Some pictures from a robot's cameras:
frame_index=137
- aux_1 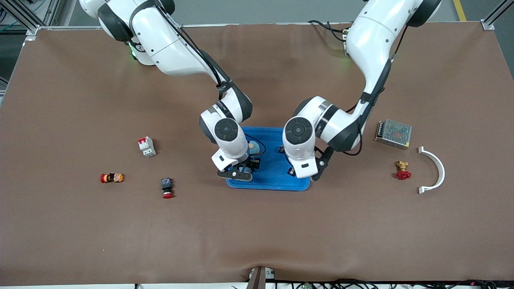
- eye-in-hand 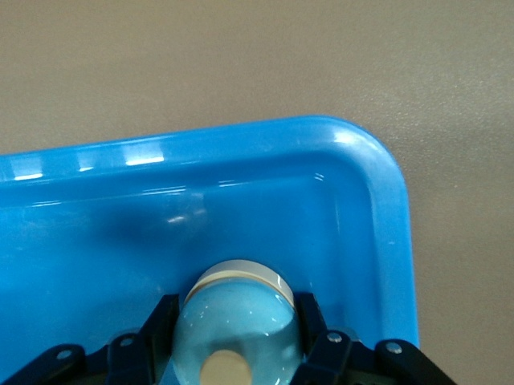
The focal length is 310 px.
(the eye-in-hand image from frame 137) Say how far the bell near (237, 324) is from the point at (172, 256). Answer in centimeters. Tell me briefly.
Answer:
Straight line: 5.7 cm.
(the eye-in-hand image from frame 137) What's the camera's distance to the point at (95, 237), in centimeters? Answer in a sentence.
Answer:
It's about 16.3 cm away.
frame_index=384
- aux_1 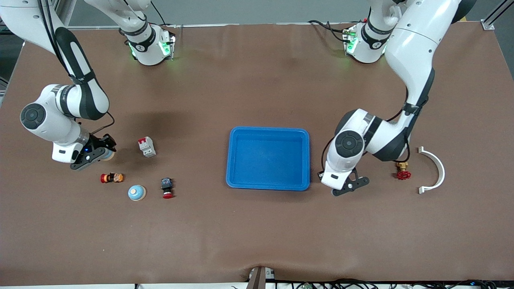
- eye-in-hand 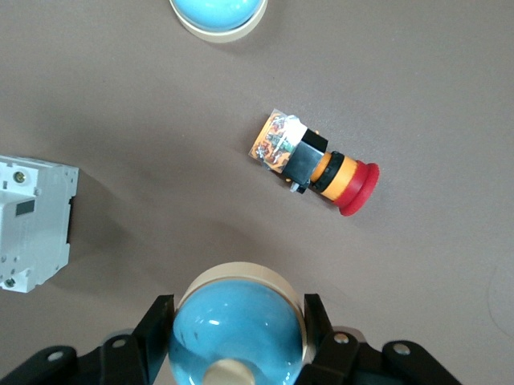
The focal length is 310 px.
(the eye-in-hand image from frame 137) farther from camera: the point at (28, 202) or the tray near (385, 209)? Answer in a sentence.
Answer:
I think the point at (28, 202).
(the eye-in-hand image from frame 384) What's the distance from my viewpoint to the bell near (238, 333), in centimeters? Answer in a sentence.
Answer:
It's roughly 12.0 cm from the lens.
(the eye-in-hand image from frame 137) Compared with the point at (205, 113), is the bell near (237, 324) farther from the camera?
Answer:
Nope.
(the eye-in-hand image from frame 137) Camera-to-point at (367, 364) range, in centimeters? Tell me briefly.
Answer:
Depth: 10.4 cm.
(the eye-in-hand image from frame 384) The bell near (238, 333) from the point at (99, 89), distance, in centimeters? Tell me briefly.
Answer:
18.2 cm
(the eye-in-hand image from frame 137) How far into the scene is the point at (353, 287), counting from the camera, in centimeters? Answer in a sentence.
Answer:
It's roughly 14.4 cm from the lens.
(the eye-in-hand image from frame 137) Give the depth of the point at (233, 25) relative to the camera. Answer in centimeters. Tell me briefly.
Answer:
Around 15.1 cm.
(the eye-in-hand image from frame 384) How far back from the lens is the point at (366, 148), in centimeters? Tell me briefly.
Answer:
Close to 21.4 cm.
